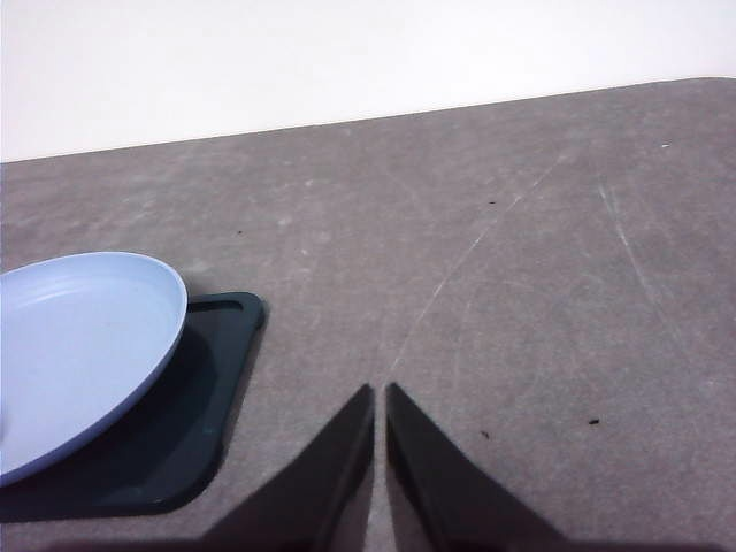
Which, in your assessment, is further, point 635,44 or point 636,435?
point 635,44

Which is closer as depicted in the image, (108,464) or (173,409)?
(108,464)

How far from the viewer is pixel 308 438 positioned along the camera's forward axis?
0.864ft

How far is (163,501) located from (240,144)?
503 mm

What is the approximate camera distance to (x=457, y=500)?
74mm

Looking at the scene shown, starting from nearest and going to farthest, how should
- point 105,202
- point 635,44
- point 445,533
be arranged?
point 445,533, point 105,202, point 635,44

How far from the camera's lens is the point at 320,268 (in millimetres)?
394

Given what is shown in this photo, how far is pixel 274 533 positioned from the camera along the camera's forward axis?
6.6cm

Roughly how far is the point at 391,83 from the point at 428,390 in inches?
19.11

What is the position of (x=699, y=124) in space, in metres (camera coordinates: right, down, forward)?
(0.337, -0.157, 0.547)

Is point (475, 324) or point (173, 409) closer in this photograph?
point (173, 409)

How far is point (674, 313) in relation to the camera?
1.015 feet

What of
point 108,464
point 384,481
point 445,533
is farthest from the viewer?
point 108,464

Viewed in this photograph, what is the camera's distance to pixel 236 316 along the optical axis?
347 mm

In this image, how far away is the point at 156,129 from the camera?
2.226ft

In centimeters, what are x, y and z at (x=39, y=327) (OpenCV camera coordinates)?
(-22.8, 3.5, 35.2)

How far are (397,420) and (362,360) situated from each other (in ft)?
0.674

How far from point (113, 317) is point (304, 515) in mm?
327

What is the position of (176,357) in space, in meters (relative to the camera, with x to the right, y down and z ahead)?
(-0.123, 0.050, 0.319)

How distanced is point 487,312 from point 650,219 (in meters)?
0.170

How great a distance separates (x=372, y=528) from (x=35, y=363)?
0.783 ft

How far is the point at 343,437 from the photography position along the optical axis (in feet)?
0.308

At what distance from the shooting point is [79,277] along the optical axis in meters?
0.378
